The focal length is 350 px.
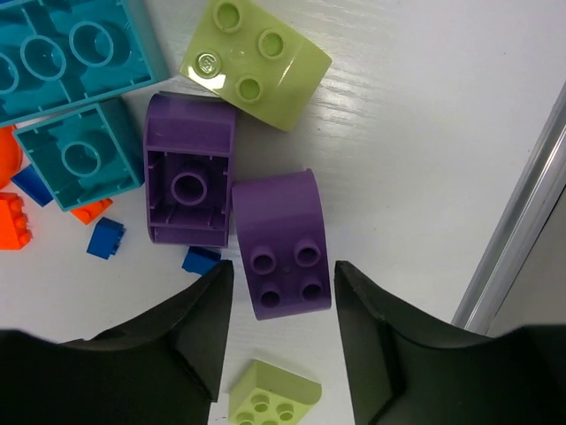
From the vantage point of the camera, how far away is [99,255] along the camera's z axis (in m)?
0.155

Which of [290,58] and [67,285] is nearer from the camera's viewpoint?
[290,58]

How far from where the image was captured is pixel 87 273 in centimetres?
16.6

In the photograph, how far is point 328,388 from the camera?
0.710 ft

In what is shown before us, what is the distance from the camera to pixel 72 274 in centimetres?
16.5

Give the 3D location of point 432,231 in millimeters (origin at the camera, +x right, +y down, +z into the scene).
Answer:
(72, 7, 176)

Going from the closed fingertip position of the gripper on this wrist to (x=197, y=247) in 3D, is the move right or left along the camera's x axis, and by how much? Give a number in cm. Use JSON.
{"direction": "left", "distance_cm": 4.1}

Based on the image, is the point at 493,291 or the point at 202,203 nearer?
the point at 202,203

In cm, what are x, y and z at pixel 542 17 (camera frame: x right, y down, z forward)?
(10.2, -8.0, 13.9)

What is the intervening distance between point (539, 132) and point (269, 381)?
7.35 inches

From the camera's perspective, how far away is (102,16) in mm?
111

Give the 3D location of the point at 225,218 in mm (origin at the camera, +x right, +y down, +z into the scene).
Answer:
(-26, 1, 141)

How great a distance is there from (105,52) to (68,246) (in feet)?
0.298

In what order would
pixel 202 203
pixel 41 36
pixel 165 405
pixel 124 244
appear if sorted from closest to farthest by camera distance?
pixel 165 405
pixel 41 36
pixel 202 203
pixel 124 244

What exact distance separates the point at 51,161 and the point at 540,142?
0.209 meters

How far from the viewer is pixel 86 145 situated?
12.1 cm

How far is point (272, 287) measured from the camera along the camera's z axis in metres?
0.132

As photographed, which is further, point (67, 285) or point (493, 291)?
point (493, 291)

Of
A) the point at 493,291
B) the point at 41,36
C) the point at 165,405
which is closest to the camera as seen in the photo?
the point at 165,405

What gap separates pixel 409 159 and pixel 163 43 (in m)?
0.113

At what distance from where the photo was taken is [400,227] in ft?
0.568

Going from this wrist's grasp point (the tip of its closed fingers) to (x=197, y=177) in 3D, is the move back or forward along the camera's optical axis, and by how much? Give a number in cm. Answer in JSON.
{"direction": "back", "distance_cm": 1.9}

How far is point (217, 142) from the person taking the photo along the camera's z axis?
0.126m

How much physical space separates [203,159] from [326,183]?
0.185 ft

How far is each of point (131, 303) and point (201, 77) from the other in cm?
11.9

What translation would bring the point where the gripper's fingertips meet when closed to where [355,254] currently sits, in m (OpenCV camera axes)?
(0.037, -0.002, 0.028)

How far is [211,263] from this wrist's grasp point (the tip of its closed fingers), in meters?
0.037
